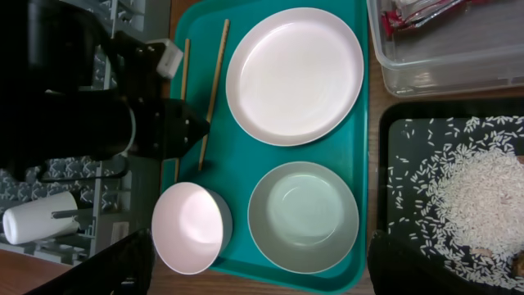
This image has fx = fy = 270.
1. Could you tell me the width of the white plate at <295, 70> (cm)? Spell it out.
nineteen centimetres
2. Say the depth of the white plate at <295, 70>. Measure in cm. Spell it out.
thirty-six centimetres
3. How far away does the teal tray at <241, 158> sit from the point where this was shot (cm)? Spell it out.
thirty-nine centimetres
